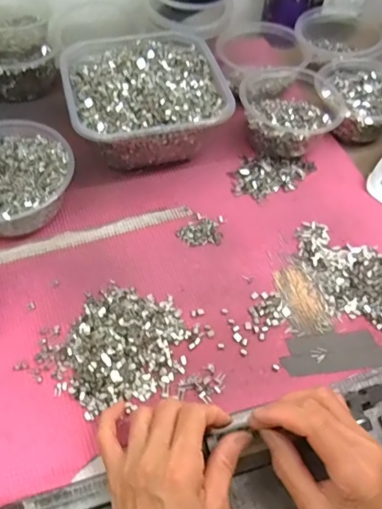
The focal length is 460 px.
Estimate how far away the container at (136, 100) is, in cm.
53.5
